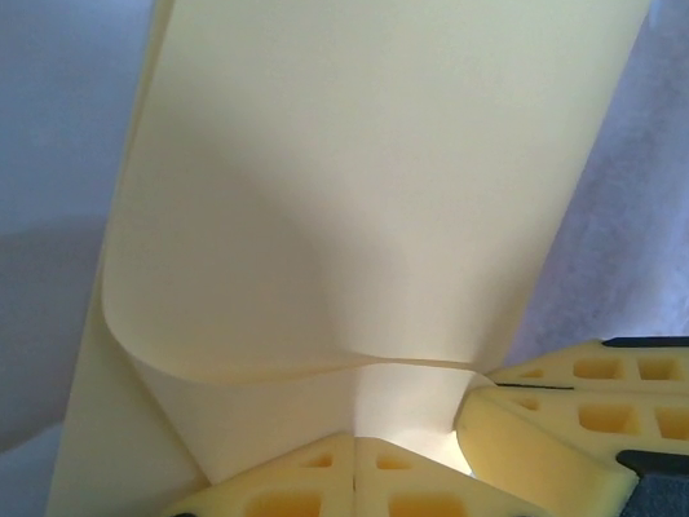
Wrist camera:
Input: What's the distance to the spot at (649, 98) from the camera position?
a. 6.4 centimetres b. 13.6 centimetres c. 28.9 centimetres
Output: b
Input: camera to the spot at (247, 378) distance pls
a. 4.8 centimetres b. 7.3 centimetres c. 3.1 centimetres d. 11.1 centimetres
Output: b
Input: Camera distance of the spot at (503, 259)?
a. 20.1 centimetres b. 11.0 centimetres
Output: b
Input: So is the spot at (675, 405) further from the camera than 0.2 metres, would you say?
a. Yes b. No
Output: b
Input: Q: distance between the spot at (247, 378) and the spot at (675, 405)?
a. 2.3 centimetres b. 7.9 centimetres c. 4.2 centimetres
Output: b
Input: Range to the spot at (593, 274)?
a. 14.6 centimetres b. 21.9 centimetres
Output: a
